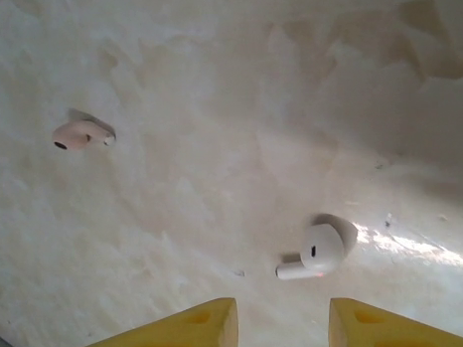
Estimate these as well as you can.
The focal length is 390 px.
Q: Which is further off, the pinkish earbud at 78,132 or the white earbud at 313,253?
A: pinkish earbud
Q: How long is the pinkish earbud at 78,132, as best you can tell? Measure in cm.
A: 3
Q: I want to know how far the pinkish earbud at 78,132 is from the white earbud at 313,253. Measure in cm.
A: 13
